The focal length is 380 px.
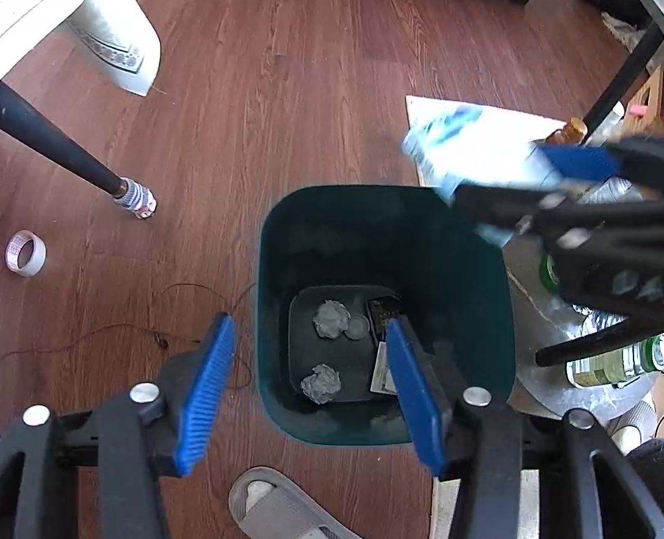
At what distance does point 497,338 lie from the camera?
1.063 feet

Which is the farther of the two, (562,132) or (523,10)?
(523,10)

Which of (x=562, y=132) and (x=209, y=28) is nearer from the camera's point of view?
(x=562, y=132)

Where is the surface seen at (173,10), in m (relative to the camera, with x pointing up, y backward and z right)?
(0.699, -0.773, -0.427)

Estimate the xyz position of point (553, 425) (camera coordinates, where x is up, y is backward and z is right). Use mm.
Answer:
(-38, -72, 52)

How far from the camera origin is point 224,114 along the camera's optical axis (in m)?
0.675

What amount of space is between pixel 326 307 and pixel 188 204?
0.992ft

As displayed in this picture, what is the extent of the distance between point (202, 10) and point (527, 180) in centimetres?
99.4

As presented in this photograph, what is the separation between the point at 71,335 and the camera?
0.526 metres

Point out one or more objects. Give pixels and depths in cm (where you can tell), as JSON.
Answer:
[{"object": "brown wooden floor", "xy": [249, 67], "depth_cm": 71.7}, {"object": "dark green plastic trash bin", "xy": [286, 250]}]

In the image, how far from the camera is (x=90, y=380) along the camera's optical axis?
0.510 metres

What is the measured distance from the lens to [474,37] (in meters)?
0.819

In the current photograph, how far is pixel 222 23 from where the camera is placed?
0.760 m

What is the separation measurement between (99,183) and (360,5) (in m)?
0.801

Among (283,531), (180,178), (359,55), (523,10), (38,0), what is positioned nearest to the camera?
(38,0)

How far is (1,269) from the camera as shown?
0.536 meters

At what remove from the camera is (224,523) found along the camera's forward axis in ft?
1.552

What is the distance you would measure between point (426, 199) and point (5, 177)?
873mm
